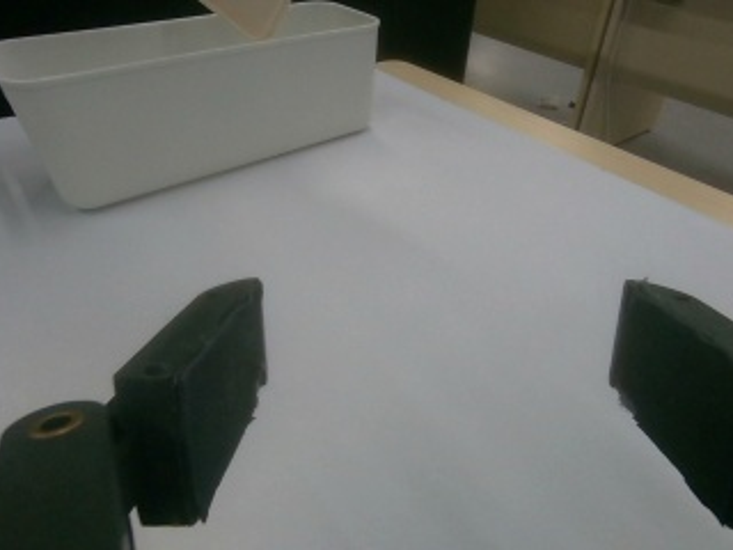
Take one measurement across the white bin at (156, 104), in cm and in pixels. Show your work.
True span ≈ 25.5 cm
Edges: (23, 127), (371, 83)
Span in the image = √((371 - 23)² + (127 - 83)²) = 351 px
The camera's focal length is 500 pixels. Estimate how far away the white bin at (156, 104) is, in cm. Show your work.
Distance from the camera = focal length · true span / span in the image = 500 · 25.5 / 351 = 36.3 cm
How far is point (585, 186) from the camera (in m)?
0.402
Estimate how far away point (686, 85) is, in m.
1.526
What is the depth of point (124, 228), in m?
0.337
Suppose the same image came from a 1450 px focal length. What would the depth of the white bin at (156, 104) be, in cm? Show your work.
Distance from the camera = focal length · true span / span in the image = 1450 · 25.5 / 351 = 105.3 cm
